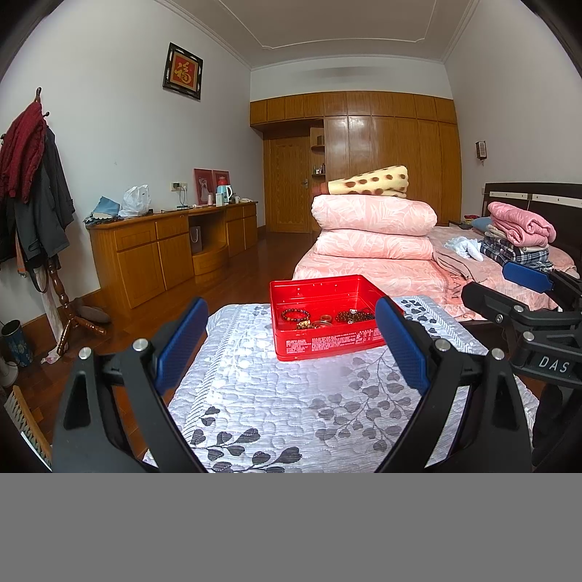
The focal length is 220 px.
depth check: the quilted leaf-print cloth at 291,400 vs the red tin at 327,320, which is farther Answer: red tin
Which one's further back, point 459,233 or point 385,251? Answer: point 459,233
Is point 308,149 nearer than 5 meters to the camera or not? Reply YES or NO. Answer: YES
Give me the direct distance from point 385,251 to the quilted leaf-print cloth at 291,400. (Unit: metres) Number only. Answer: 0.93
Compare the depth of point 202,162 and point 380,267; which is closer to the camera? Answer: point 380,267
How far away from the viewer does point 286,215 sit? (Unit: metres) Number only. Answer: 4.31
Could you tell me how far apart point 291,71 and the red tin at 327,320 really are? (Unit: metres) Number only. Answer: 4.28
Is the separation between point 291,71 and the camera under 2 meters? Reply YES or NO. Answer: NO
